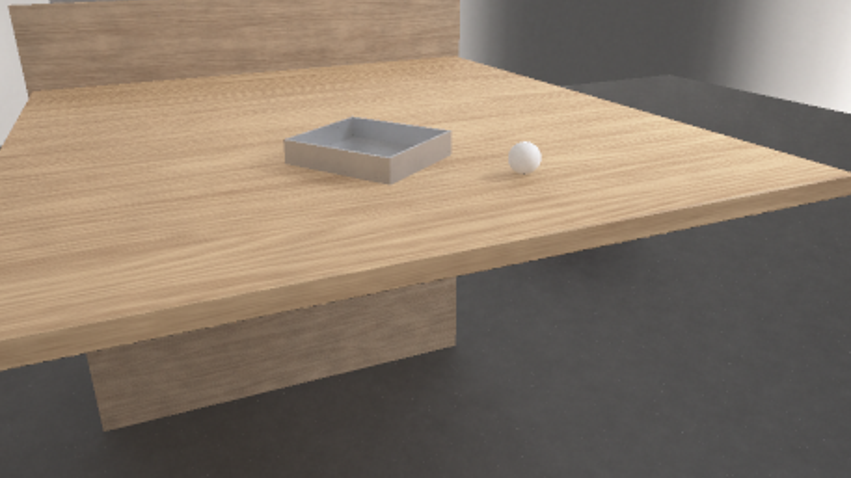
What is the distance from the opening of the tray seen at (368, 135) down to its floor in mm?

About 32 mm

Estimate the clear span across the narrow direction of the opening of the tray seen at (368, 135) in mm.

About 150 mm

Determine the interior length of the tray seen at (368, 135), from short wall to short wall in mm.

About 173 mm

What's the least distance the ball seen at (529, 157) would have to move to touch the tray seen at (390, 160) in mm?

About 105 mm

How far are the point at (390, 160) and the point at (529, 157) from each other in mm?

About 180 mm

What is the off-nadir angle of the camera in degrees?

About 66°

